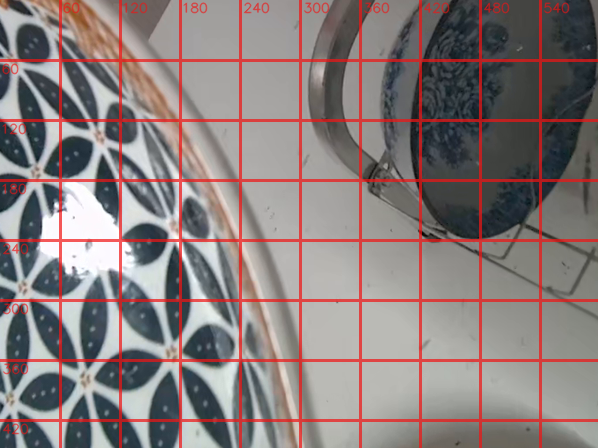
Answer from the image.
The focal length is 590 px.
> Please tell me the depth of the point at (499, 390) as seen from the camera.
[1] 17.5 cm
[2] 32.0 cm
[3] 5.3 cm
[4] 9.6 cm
2
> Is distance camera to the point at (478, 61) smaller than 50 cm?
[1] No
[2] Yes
2
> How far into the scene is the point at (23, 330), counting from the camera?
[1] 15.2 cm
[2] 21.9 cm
1
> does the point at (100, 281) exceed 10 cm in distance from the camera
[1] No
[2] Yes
2
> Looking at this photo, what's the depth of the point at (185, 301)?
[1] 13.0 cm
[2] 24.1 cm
1
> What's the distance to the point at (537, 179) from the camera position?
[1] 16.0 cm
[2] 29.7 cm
2
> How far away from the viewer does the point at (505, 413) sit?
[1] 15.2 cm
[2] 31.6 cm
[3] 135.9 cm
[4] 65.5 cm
2
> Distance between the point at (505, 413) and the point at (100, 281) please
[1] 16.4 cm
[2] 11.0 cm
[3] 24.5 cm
3
